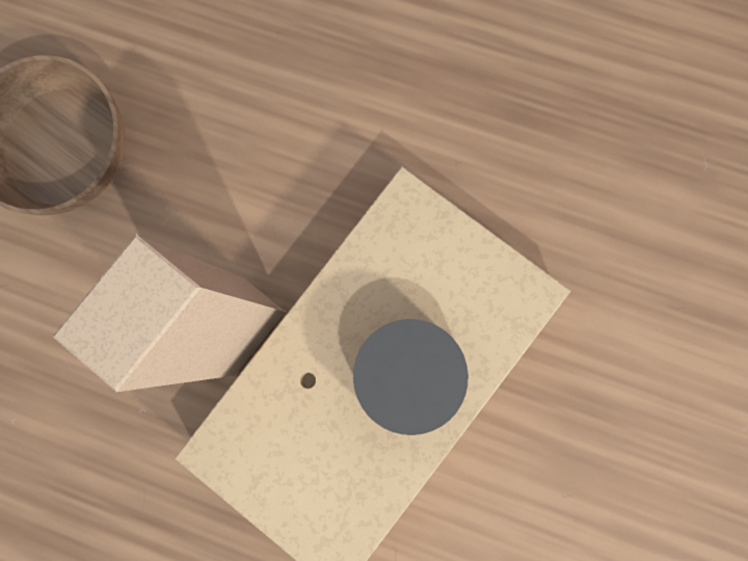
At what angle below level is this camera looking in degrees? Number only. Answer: 83
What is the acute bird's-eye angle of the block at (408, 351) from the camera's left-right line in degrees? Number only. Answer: 52
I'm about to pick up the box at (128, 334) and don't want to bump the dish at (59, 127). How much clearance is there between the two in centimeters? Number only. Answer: 7
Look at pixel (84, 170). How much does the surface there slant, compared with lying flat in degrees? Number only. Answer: 0
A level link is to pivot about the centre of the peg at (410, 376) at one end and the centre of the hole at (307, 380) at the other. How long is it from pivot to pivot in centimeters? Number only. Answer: 4
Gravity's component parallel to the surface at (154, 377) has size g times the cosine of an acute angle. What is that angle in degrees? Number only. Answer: 0
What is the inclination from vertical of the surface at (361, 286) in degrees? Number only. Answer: 90
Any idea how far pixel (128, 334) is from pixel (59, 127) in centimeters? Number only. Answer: 18
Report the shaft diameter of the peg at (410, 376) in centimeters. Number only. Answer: 4
